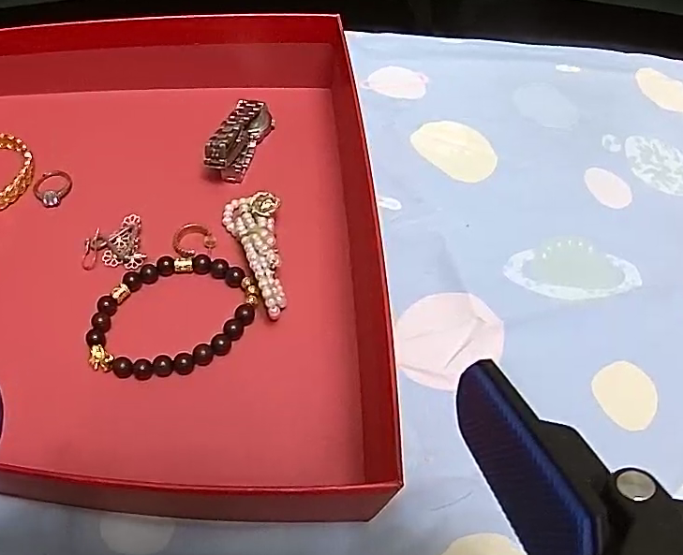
Distance of pixel (269, 445) from the lens? Answer: Approx. 20.3cm
Pixel (239, 269) from pixel (230, 291), distance? Answer: Approx. 1.0cm
Between pixel (239, 269) and pixel (424, 453), what's closest to the camera? Answer: Pixel (424, 453)
What's the distance to pixel (266, 302) from the camera position? Answer: Approx. 22.5cm
depth of pixel (126, 396) Answer: Approx. 20.6cm
What's the distance to pixel (166, 446) from the camera position? Answer: Approx. 19.7cm
